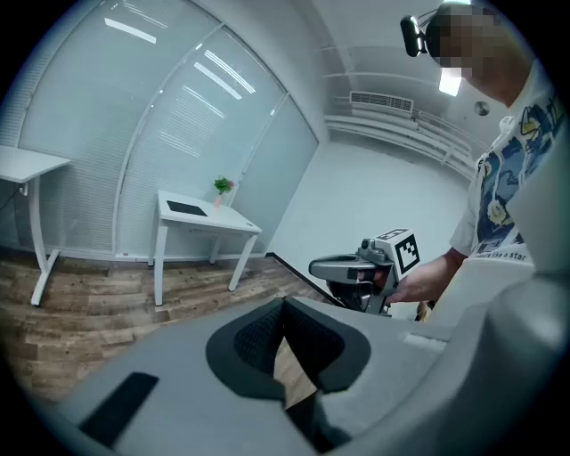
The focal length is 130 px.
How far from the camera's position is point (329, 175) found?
231.2 centimetres

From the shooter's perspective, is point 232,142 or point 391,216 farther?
point 391,216

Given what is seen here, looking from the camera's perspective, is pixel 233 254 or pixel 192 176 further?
pixel 233 254

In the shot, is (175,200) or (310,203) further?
(310,203)

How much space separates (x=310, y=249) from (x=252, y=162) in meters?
1.665

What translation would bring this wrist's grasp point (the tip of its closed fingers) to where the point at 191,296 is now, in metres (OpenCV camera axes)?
(-0.917, 0.609, 0.945)

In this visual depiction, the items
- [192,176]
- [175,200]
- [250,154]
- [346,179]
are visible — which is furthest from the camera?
[346,179]

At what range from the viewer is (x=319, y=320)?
6.7 cm

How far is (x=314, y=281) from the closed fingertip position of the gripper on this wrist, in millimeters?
2459

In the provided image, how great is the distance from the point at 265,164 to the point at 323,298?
2354mm

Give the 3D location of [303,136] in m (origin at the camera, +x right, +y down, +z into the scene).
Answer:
(0.297, -1.527, 1.997)

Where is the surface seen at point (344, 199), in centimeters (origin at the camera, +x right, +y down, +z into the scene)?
(100.6, -48.9, 217.2)

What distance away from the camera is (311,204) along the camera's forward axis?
2.391m

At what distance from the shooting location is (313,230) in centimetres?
233.8

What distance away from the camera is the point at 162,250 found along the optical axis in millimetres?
678

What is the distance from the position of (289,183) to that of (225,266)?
5.533ft

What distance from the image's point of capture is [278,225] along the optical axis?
257.9 cm

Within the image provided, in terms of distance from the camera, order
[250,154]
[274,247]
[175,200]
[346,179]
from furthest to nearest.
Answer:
[274,247]
[346,179]
[250,154]
[175,200]

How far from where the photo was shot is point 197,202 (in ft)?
3.697

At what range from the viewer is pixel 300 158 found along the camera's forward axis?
221.1cm

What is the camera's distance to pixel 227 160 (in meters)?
1.324

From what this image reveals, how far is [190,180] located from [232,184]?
435mm

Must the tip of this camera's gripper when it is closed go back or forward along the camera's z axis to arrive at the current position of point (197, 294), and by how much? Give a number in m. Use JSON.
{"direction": "forward", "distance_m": 1.006}

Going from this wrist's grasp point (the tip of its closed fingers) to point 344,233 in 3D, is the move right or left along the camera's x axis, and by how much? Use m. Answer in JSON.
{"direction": "right", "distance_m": 0.964}

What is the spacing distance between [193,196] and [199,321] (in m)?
1.510

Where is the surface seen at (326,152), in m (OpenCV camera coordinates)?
(0.805, -1.476, 2.390)

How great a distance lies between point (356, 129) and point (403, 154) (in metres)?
0.967
